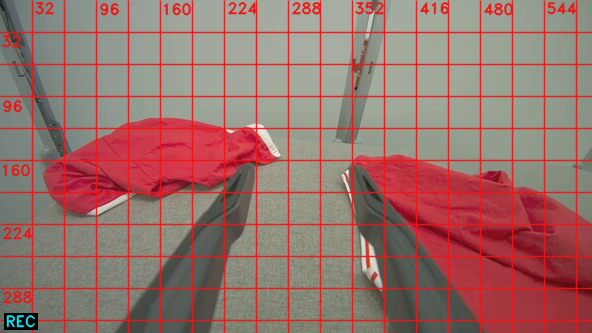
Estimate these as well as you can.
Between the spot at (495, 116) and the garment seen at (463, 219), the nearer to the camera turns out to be the garment seen at (463, 219).
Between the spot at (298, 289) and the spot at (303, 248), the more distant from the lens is the spot at (303, 248).
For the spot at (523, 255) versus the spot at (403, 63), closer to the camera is the spot at (523, 255).
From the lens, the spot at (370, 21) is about 615 mm away.
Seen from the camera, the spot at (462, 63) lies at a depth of 660 mm.
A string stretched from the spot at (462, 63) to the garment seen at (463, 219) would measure 638 mm.
